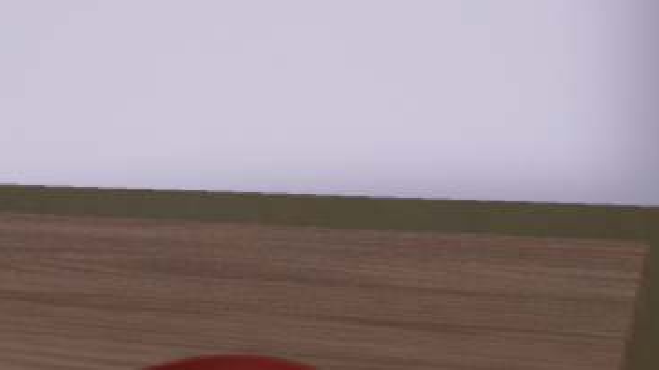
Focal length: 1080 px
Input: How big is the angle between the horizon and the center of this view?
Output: 10°
